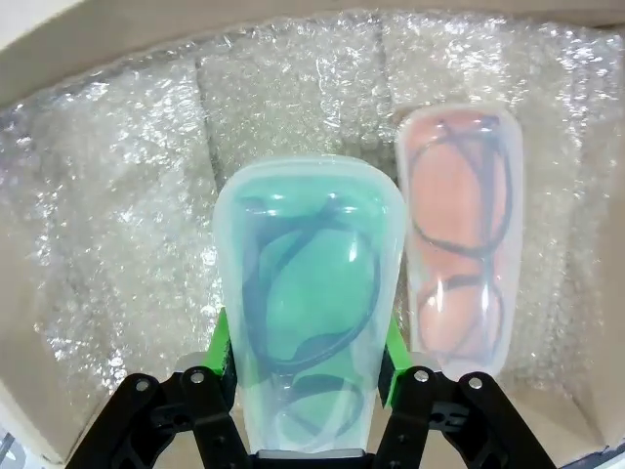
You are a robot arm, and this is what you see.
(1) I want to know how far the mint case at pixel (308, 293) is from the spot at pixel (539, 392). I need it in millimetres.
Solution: 200 millimetres
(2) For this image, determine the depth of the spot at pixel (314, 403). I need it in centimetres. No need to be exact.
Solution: 13 centimetres
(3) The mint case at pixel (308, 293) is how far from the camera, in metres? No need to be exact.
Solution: 0.11 metres
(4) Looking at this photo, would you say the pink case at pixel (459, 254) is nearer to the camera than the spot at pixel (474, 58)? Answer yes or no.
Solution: No
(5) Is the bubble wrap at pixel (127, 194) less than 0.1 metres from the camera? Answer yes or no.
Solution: No
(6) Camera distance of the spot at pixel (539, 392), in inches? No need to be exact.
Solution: 8 inches
